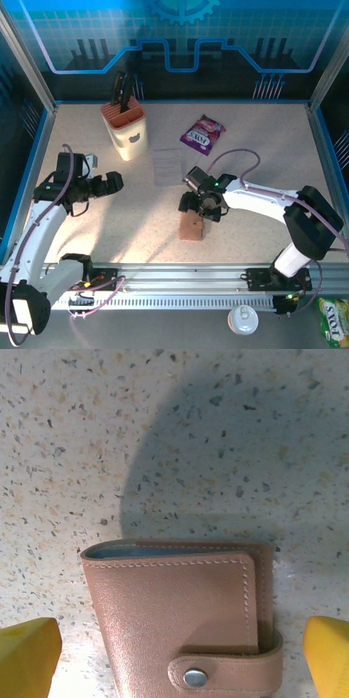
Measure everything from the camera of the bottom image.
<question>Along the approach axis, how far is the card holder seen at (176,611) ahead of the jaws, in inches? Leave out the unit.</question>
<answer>0.7</answer>
